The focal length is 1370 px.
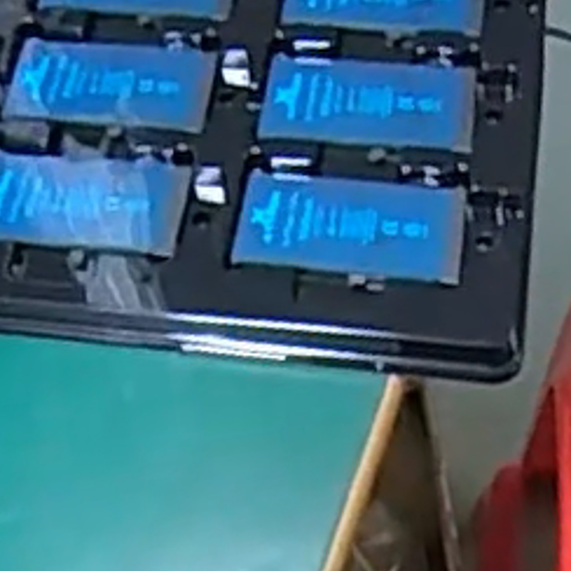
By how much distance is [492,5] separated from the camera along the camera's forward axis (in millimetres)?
575

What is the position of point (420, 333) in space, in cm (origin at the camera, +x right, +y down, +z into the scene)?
(4.9, 1.7, 49.9)

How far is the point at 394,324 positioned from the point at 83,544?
0.136 meters

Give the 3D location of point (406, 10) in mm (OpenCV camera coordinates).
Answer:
(51, -116, 578)

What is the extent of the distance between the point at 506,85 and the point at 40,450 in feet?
0.777

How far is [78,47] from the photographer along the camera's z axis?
0.575 m

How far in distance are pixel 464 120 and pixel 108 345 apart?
0.166 meters

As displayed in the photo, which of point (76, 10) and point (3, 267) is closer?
point (3, 267)

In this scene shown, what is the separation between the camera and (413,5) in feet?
1.899

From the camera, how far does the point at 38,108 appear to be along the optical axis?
1.832ft

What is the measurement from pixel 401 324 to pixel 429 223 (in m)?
0.042

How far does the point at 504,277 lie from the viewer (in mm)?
502

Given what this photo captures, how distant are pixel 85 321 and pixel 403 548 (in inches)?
18.67

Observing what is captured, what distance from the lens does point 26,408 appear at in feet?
1.622

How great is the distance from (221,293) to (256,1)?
0.147m

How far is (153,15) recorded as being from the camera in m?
0.583

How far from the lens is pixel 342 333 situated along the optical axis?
50.3cm

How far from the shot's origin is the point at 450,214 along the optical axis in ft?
1.697

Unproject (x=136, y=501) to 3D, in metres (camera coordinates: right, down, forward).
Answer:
(-0.052, 0.075, 0.477)
